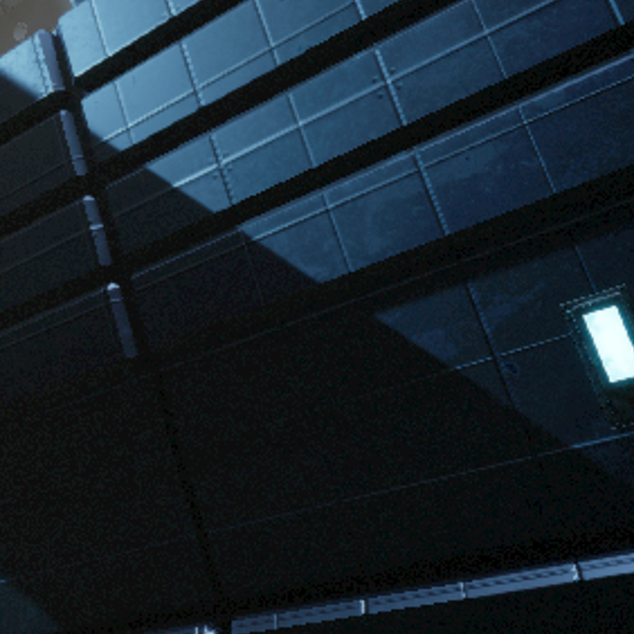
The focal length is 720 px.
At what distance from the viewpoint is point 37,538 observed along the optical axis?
22.5 feet

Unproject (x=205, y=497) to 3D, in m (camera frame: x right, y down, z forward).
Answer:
(-1.02, 1.61, 6.35)

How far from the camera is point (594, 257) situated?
558 centimetres

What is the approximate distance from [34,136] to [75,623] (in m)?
4.85

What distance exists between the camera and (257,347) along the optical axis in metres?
6.27

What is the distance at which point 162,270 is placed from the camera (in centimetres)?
634

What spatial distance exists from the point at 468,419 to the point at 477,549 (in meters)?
0.95

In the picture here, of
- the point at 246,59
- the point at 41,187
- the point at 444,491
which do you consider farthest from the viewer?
the point at 41,187

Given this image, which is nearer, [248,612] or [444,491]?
[444,491]

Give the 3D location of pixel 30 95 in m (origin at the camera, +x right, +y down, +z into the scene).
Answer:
(-2.92, -2.27, 6.89)

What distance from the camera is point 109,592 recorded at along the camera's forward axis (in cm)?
659

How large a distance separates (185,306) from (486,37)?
3.14 m

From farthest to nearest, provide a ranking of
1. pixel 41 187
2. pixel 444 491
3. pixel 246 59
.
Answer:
pixel 41 187
pixel 246 59
pixel 444 491

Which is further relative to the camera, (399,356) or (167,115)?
(167,115)

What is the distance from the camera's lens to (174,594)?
6.39m

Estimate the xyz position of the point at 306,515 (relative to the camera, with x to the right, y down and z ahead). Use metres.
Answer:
(-0.13, 1.64, 6.08)

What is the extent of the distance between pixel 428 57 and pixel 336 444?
310 cm

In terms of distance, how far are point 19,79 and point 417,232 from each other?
172 inches

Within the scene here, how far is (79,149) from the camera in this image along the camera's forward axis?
6.76 meters

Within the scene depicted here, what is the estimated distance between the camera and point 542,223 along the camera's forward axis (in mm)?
5683

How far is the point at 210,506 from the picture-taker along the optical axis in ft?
20.8

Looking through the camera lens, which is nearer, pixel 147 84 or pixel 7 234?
pixel 147 84

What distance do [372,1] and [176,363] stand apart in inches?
135
